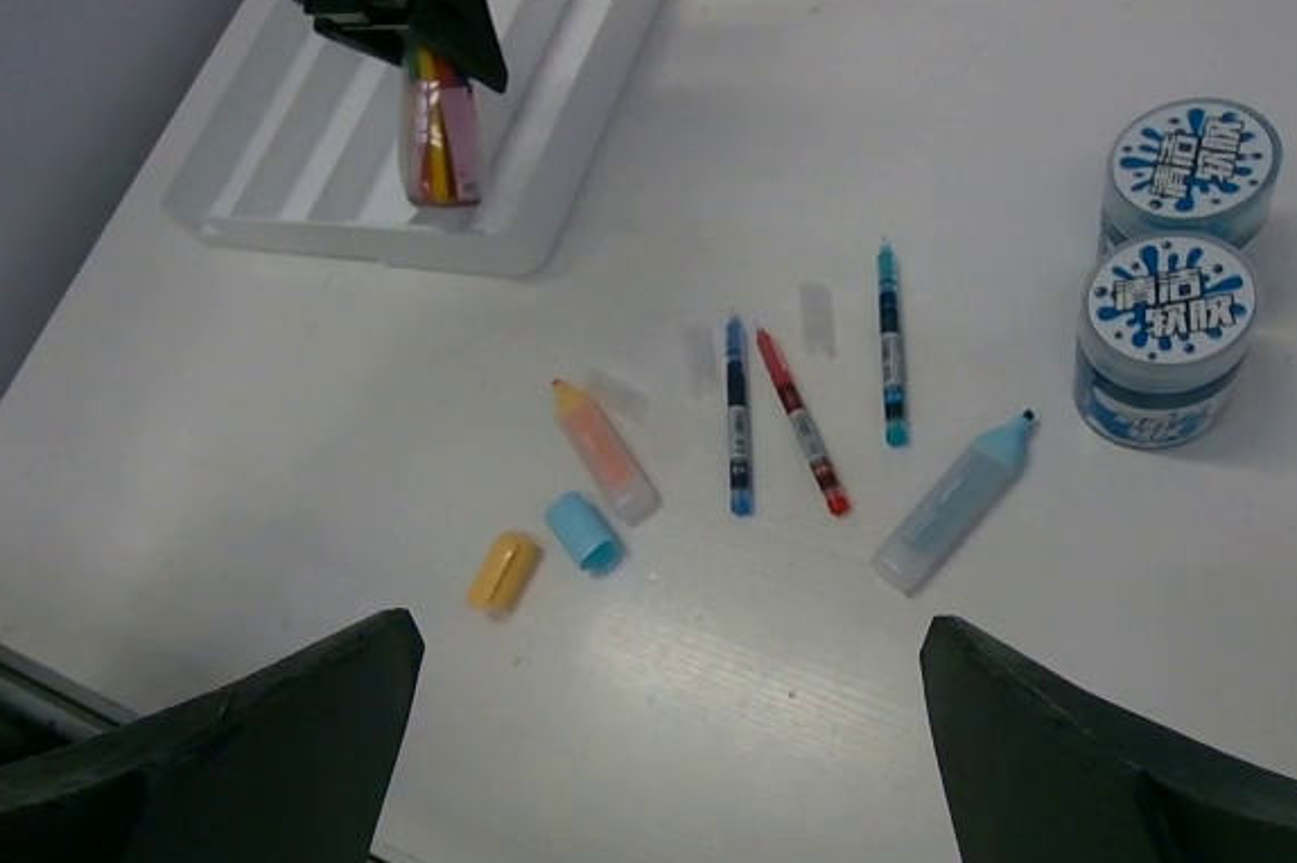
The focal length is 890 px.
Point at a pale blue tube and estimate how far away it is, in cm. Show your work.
Position in the image: (952, 504)
Opposite edges: (888, 582), (1033, 415)
Size in pixels = √((1033 - 888)² + (582 - 415)²) = 221 px
Actual size ≈ 10.2 cm
Distance = focal length × actual size / size in pixels = 890 × 10.2 / 221 = 41.1 cm
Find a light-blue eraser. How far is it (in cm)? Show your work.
Position in the image: (584, 529)
Opposite edges: (556, 499), (612, 568)
Size in pixels = √((612 - 556)² + (568 - 499)²) = 89 px
Actual size ≈ 4.7 cm
Distance = focal length × actual size / size in pixels = 890 × 4.7 / 89 = 47.0 cm
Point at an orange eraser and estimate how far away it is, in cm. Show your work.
Position in the image: (505, 570)
Opposite edges: (484, 613), (525, 535)
Size in pixels = √((525 - 484)² + (613 - 535)²) = 88 px
Actual size ≈ 4.6 cm
Distance = focal length × actual size / size in pixels = 890 × 4.6 / 88 = 46.5 cm
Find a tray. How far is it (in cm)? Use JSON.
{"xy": [367, 227], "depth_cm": 56.2}
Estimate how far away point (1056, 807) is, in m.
0.094
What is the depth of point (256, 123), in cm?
70.9
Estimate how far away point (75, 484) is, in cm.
63.4
